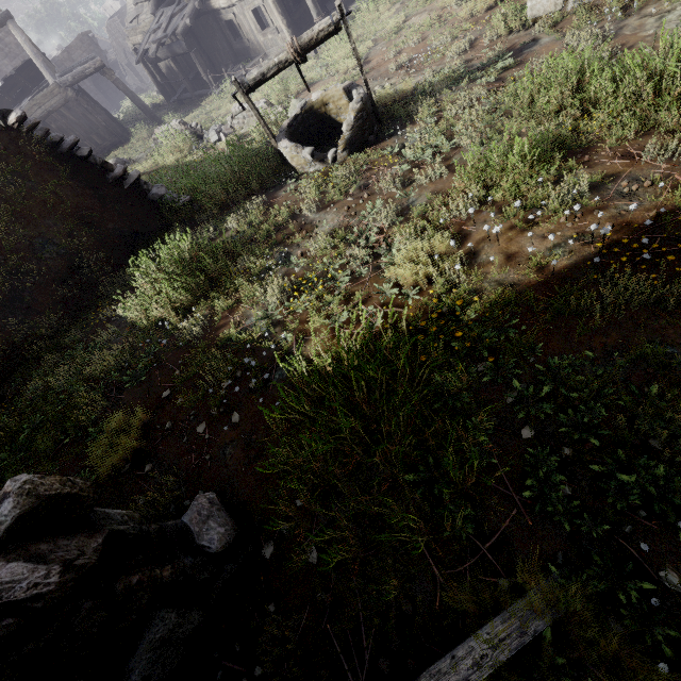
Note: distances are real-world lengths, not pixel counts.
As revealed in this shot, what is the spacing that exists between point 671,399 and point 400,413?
5.26 feet

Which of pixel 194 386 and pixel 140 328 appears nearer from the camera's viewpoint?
pixel 194 386

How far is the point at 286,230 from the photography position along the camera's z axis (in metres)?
5.60

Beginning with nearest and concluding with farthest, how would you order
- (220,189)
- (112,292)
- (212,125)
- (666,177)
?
(666,177) < (112,292) < (220,189) < (212,125)

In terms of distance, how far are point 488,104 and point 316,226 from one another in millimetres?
3520

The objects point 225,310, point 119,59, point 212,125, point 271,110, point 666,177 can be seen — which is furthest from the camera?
point 119,59

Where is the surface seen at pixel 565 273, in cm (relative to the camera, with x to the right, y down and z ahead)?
(188, -56, 284)

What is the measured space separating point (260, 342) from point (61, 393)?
305 cm

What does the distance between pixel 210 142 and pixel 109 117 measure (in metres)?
14.2

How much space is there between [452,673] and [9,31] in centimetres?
5213

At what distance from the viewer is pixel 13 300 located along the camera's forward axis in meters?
5.61

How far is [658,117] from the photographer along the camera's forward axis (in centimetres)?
368

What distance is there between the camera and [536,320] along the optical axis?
2.72 metres

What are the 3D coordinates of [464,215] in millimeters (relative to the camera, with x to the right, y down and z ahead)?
(1433, -1445, 3936)

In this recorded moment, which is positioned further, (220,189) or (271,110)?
(271,110)

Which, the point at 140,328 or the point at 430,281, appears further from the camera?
the point at 140,328

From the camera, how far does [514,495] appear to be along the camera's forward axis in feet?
6.77

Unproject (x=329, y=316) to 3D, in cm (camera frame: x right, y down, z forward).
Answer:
(-13, -27, 389)

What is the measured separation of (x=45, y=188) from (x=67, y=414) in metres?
4.32

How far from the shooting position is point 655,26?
5.27 m

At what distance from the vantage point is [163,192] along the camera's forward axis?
22.9 feet

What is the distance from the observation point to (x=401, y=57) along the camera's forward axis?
991cm

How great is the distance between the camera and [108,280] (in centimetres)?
612
